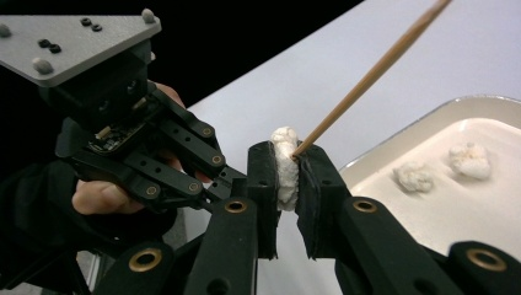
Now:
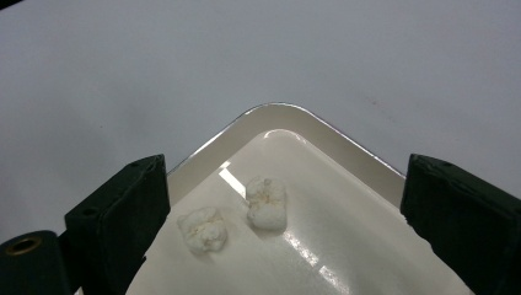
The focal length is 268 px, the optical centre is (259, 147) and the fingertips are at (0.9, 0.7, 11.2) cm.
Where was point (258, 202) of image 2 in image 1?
[462, 158]
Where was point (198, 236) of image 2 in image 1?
[412, 177]
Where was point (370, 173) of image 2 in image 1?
out of view
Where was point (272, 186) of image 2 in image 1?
[475, 147]
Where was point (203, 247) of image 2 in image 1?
[416, 184]
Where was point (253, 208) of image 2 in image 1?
[458, 161]
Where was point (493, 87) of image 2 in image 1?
out of view
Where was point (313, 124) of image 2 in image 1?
[513, 109]
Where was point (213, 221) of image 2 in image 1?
[422, 170]
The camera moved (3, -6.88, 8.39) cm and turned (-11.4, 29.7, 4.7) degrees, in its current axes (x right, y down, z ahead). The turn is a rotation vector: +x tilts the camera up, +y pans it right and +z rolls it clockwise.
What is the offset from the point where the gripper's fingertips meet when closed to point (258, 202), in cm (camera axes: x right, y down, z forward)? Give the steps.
Same point in image 1: (462, 158)
Lens distortion: small
Without the rotation = (462, 158) rotated by (11.4, -29.7, -4.7) degrees = (293, 98)
Parallax in y = 98 - 202 = -104 px
Pixels from centre = 98 - 147 = -49 px
Depth = (focal length * move down - pixels from centre * move ahead) / parallax = (268 * (-6.88) - (-49) * 8.39) / (-104) = (-1843.84 - (-411.11)) / (-104) = -1432.73 / (-104) = 13.8 cm
Right of the camera = (x - centre x) * depth / focal length = (258 - 259) * 13.8 / 268 = -0.1 cm
Down from the camera = (y - centre y) * depth / focal length = (202 - 147) * 13.8 / 268 = 2.8 cm
Offset = (right, down, depth) - fingertips = (-0.1, 2.8, 13.8) - (0.9, 0.7, 11.2) = (-1.0, 2.1, 2.6) cm
Between the fingers? no
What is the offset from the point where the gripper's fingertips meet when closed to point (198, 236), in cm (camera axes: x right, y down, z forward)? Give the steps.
Same point in image 1: (412, 177)
Lens distortion: small
Without the rotation = (412, 177) rotated by (11.4, -29.7, -4.7) degrees = (259, 116)
Parallax in y = 116 - 236 = -120 px
Pixels from centre = 116 - 147 = -31 px
Depth = (focal length * move down - pixels from centre * move ahead) / parallax = (268 * (-6.88) - (-31) * 8.39) / (-120) = (-1843.84 - (-260.09)) / (-120) = -1583.75 / (-120) = 13.2 cm
Right of the camera = (x - centre x) * depth / focal length = (198 - 259) * 13.2 / 268 = -3.0 cm
Down from the camera = (y - centre y) * depth / focal length = (236 - 147) * 13.2 / 268 = 4.4 cm
Offset = (right, down, depth) - fingertips = (-3.0, 4.4, 13.2) - (0.9, 0.7, 11.2) = (-3.9, 3.7, 2.0) cm
Between the fingers? no
